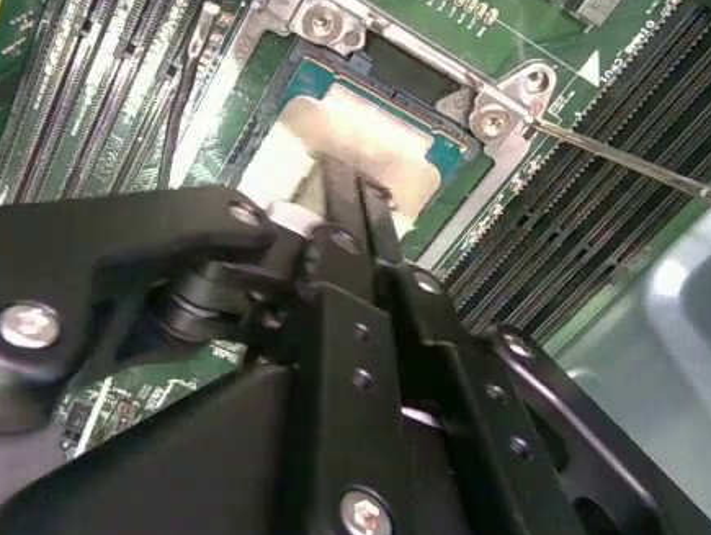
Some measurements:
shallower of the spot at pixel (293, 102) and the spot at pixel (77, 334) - The spot at pixel (77, 334)
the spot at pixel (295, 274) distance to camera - 4 in
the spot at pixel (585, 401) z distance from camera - 5 in
